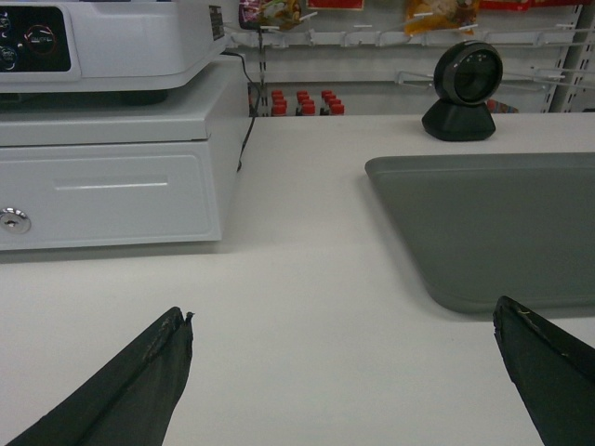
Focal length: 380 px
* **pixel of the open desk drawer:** Not in this picture.
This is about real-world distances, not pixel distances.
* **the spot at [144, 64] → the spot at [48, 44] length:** 54 millimeters.
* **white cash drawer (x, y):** [103, 186]
